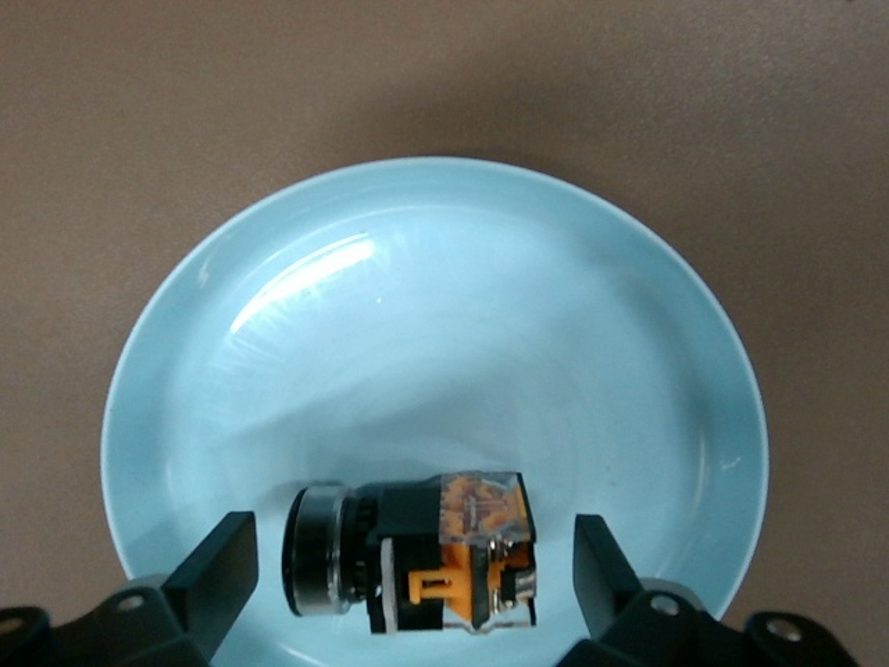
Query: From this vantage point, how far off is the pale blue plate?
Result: 15 centimetres
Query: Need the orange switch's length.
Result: 7 centimetres
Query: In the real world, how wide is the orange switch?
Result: 4 centimetres
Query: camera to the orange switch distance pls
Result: 14 centimetres
